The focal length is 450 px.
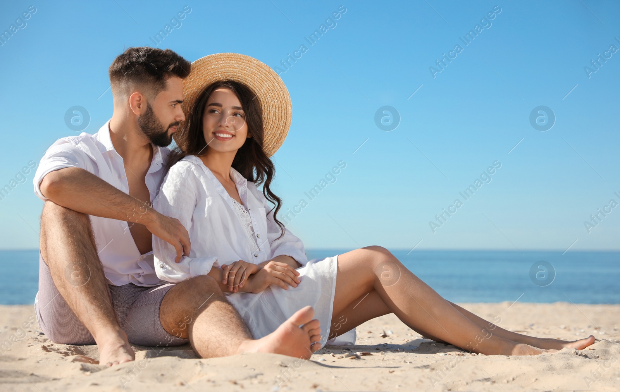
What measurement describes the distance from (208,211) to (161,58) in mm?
1322

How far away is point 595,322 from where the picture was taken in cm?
626

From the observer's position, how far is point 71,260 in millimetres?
2398

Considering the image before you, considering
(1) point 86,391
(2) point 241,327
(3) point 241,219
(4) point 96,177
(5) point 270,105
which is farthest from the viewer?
(5) point 270,105

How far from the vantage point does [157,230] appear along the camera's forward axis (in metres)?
2.61

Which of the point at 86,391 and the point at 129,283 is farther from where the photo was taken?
the point at 129,283

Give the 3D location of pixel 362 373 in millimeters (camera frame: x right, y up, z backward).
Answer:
(228, -779, -1968)

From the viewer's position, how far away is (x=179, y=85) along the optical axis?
11.3ft

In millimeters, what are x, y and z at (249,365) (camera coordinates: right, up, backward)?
(-243, -681, -1812)

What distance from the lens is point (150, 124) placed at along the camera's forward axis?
333 cm

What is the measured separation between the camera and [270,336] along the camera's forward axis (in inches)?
78.3

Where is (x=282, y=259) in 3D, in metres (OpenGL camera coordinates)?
(-0.20, -0.45, -3.18)

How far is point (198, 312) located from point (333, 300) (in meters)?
0.88

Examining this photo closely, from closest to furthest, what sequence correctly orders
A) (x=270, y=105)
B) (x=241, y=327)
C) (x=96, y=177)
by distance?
(x=241, y=327), (x=96, y=177), (x=270, y=105)

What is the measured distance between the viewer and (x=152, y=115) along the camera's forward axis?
334 centimetres

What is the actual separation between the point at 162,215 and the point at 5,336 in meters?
2.12

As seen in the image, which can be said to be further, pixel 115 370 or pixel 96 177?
pixel 96 177

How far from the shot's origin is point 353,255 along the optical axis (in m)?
2.89

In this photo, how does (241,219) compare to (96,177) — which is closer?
(96,177)

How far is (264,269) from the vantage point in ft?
9.29

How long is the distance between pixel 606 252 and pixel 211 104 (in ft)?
268

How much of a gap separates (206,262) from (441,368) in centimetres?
141

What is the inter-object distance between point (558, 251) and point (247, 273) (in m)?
81.8
